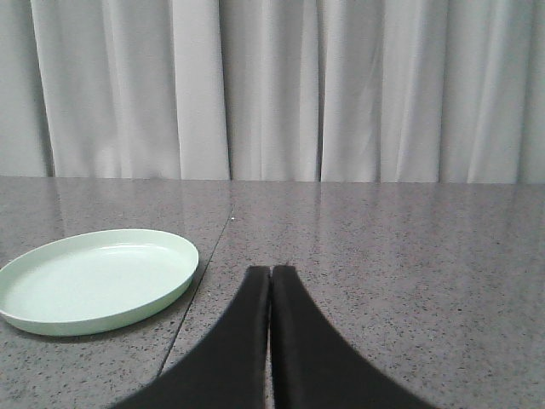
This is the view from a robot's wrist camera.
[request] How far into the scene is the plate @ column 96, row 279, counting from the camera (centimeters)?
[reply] 42.7 centimeters from the camera.
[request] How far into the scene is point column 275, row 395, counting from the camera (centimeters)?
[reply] 10.1 centimeters from the camera.
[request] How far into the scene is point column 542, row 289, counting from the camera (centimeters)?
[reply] 39.3 centimeters from the camera.
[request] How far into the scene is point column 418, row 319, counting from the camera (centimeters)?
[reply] 34.7 centimeters from the camera.
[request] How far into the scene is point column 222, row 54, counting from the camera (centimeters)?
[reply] 75.4 centimeters from the camera.
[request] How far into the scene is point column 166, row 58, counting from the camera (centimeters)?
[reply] 75.1 centimeters from the camera.
